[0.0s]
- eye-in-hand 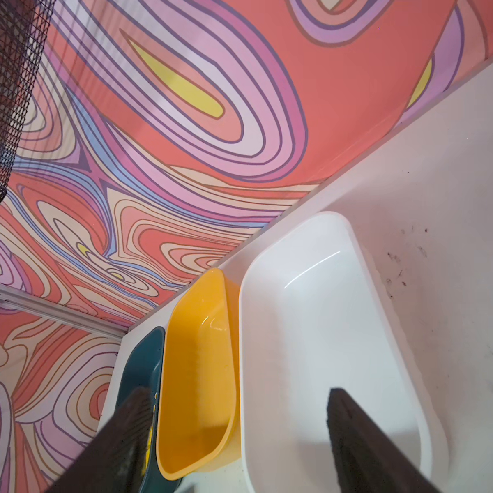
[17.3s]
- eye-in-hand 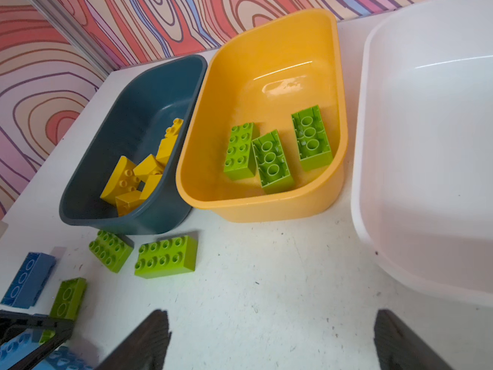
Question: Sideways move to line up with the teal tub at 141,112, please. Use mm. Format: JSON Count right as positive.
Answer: {"right_mm": -204}

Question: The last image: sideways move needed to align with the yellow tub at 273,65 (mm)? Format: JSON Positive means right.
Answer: {"right_mm": 13}

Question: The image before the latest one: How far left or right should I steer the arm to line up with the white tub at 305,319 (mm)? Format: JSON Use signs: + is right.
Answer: {"right_mm": 89}

